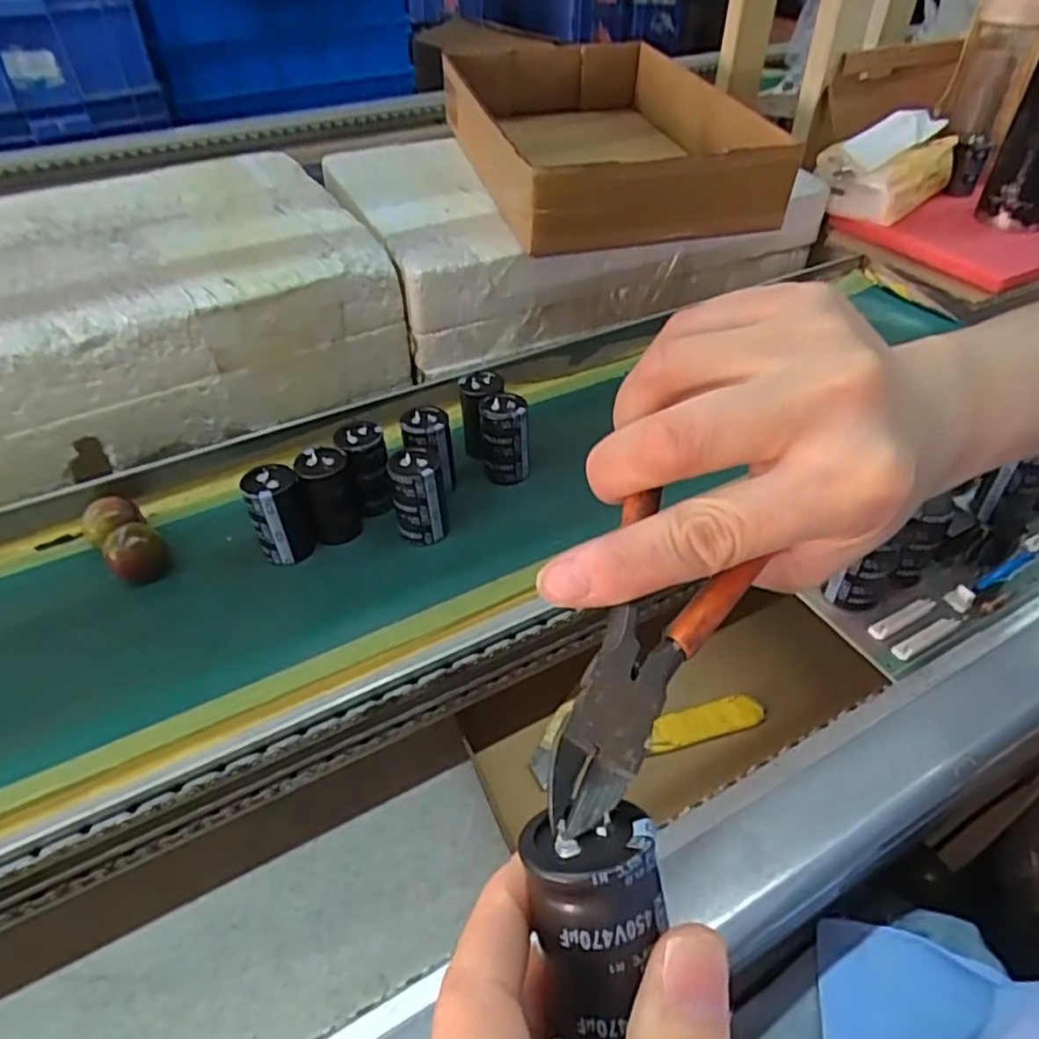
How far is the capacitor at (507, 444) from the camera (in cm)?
44.2
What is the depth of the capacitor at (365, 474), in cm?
41.9
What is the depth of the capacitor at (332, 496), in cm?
40.3
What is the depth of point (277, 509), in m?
0.38
